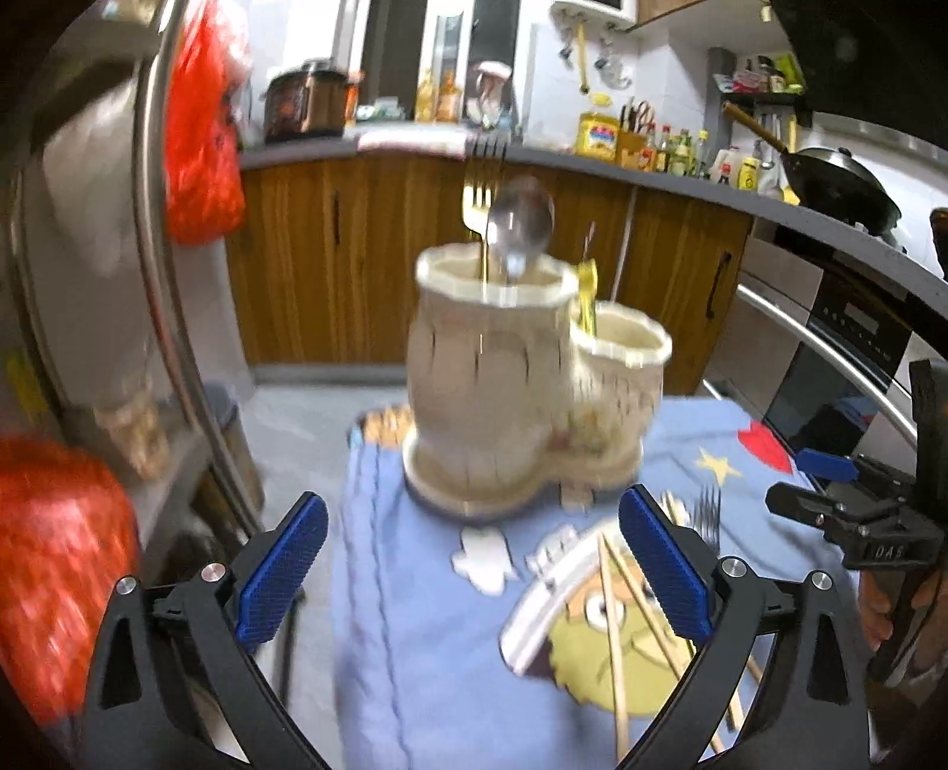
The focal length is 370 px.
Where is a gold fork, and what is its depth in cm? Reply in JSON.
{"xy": [485, 164], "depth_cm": 79.9}
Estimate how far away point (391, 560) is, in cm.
19.9
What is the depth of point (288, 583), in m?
0.076
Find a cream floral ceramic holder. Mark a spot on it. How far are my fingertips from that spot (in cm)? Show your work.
Where the fingertips would meet: at (474, 487), depth ≈ 13.1 cm
Cream floral ceramic holder: at (521, 402), depth ≈ 17.7 cm
Ahead = object depth - fingertip depth = 17.7 - 13.1 = 4.6 cm
Right of the fingertips ≈ 2.3 cm
Down from the fingertips ≈ -3.0 cm
Total distance = √(ahead² + right² + down²) = √(4.6² + 2.3² + (-3.0)²) = 6.0 cm
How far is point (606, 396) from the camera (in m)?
0.205
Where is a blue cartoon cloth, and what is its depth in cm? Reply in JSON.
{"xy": [455, 672], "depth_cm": 14.7}
